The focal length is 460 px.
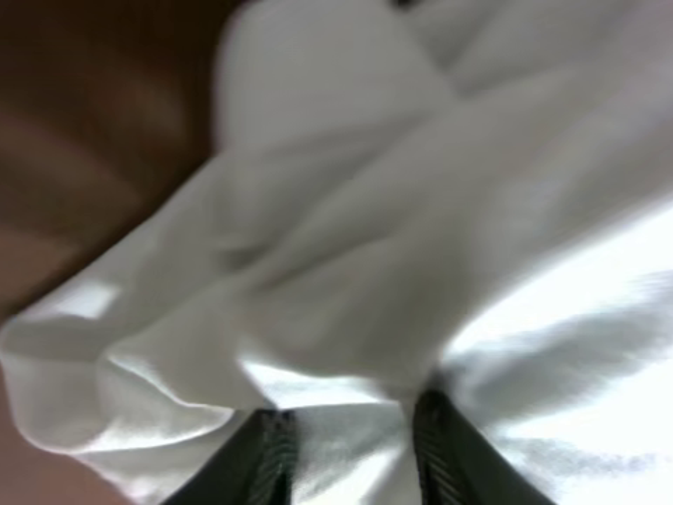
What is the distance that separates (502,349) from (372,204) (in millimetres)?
44

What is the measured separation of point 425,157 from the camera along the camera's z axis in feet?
0.264

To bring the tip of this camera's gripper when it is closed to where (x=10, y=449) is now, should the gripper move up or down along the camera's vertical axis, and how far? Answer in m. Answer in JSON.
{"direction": "down", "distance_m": 0.019}

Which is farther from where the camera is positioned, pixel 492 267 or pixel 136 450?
pixel 136 450

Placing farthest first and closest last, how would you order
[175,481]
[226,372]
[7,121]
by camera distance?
[175,481] → [226,372] → [7,121]

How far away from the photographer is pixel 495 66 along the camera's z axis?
74 millimetres

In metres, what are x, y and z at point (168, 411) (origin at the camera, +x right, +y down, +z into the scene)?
(-0.038, 0.036, 0.105)

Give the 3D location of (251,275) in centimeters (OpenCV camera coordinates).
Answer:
(-1.7, 0.5, 9.1)

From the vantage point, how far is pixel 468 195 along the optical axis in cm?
8.2

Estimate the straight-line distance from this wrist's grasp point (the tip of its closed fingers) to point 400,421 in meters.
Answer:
0.014

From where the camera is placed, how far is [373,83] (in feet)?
0.243

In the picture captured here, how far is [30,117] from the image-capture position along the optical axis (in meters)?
0.070

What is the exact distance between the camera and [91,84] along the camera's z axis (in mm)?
69

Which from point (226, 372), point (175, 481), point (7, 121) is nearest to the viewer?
point (7, 121)

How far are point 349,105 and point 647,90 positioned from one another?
51 mm

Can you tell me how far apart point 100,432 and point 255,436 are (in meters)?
0.058

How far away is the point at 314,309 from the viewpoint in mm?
92

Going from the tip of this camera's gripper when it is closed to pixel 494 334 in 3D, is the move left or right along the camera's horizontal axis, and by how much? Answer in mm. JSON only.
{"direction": "right", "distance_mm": 29}

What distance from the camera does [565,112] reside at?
0.077 meters

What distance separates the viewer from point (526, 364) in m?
0.101

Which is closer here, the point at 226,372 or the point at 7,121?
the point at 7,121

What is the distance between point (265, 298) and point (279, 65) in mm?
44

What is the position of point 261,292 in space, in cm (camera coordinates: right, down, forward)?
(-1.5, 0.8, 9.2)

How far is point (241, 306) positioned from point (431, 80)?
0.183 ft

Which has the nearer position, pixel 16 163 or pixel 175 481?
pixel 16 163

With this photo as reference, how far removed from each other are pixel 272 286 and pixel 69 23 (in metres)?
0.053

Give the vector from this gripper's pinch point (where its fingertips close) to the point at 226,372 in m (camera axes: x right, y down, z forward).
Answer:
(-0.027, -0.008, 0.004)
